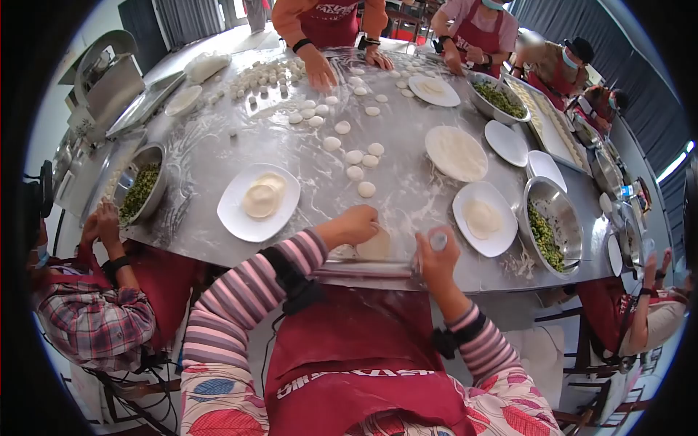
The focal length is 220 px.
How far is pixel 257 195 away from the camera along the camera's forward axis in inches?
17.54

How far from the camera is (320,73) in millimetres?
561

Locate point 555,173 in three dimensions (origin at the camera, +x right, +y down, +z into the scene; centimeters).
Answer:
(68.2, -16.1, 54.4)

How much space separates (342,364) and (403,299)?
213mm

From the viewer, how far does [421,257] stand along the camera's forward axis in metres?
0.35

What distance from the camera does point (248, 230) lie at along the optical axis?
42.2cm

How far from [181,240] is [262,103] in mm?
485

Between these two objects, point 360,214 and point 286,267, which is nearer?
point 286,267

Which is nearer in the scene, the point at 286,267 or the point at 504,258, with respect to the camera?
the point at 286,267

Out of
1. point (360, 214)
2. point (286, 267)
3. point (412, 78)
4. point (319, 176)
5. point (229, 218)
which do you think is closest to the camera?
point (286, 267)

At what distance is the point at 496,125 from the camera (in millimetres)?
629

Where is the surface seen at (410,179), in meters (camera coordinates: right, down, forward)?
(0.119, -0.096, 0.514)

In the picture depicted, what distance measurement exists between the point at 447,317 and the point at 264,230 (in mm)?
387

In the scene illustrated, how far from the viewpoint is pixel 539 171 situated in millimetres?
537

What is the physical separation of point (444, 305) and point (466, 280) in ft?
0.44

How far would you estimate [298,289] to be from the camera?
0.969ft

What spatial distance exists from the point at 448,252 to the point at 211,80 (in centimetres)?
113.9

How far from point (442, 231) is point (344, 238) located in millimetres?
156

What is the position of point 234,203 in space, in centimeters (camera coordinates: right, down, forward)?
(-28.1, -3.6, 44.2)

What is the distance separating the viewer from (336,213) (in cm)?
46.8

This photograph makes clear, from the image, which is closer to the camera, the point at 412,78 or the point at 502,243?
the point at 502,243

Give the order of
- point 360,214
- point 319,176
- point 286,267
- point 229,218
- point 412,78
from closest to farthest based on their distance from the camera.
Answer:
point 286,267 → point 360,214 → point 229,218 → point 319,176 → point 412,78

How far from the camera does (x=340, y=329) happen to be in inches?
15.85
